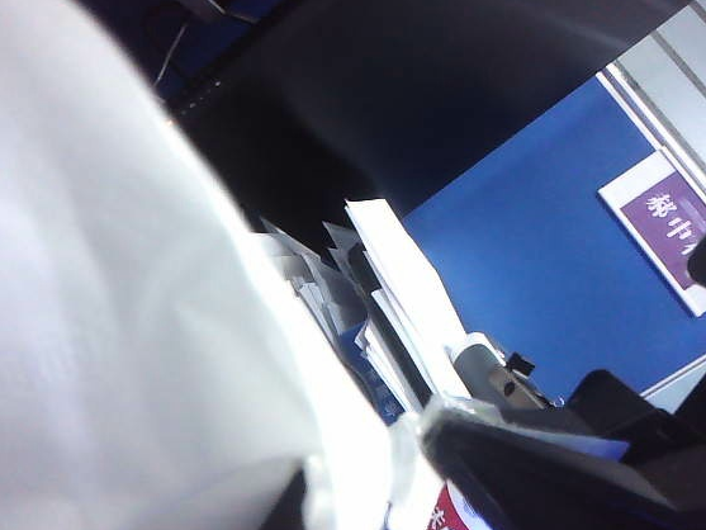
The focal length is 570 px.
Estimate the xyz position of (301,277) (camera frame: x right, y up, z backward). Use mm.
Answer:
(-47, -11, -523)

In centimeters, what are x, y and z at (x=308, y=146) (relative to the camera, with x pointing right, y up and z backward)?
(-3.8, 10.2, -49.4)

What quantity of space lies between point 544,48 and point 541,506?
48.9 cm

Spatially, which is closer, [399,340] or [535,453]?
[535,453]

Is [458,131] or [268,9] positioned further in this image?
[458,131]

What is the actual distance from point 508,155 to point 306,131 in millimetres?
294

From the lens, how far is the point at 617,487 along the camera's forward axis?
134 mm

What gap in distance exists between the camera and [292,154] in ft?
1.617

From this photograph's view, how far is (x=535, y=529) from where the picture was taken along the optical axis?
0.135m

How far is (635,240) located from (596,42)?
21.9 centimetres

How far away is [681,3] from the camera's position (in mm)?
569

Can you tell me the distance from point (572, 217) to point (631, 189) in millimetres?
71

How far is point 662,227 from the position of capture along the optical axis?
2.056 feet

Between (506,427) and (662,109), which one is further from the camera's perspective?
(662,109)

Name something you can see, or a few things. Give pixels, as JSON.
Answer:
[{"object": "tissue", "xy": [98, 315]}]

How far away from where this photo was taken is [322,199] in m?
0.565

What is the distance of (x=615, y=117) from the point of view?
0.644 meters

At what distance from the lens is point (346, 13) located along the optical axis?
1.311 ft
